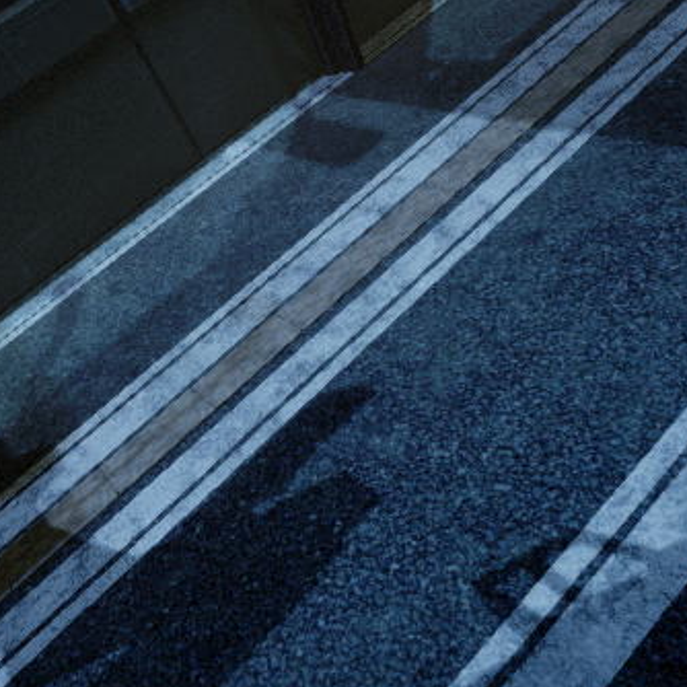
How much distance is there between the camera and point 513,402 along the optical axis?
5436mm

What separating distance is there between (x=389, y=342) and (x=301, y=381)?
0.96 meters

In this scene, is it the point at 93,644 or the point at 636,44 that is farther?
the point at 636,44

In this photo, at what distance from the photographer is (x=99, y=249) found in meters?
10.4

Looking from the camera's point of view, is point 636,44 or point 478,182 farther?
point 636,44

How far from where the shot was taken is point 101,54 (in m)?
9.73

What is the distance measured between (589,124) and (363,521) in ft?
18.0

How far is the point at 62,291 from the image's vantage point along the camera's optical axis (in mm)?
9856

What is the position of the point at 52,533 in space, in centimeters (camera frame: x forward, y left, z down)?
(632, 283, 187)

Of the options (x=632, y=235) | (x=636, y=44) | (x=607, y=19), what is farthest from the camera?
(x=607, y=19)

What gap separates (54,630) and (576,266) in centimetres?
573

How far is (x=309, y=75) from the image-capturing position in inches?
477

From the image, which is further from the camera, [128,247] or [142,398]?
[128,247]

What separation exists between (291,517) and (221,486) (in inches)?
34.6

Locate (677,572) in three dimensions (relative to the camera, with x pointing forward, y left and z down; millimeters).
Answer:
(4035, -2113, 1454)

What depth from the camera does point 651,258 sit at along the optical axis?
19.7 ft

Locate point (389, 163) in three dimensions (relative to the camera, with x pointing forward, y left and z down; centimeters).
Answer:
(891, -62, -235)

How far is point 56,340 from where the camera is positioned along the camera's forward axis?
8919mm

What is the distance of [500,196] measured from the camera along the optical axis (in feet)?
24.6

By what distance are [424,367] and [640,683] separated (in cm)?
314

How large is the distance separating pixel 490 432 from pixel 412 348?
4.36 ft

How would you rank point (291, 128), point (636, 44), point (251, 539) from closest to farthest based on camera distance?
point (251, 539) → point (636, 44) → point (291, 128)

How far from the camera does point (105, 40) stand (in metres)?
9.71
